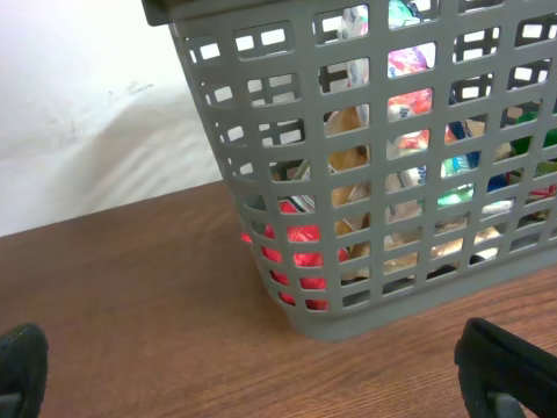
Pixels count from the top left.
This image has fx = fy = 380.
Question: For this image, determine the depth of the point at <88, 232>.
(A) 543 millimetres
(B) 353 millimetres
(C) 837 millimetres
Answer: A

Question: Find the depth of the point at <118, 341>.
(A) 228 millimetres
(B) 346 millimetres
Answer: B

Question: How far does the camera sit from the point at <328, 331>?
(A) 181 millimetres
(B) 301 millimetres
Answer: B

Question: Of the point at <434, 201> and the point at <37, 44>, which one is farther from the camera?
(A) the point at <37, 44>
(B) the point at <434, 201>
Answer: A

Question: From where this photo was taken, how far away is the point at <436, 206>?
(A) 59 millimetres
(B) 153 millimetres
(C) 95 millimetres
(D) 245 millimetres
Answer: D

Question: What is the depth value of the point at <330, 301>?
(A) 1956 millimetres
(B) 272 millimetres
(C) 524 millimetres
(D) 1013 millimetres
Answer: B

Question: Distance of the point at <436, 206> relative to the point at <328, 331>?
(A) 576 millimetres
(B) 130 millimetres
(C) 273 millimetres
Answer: B

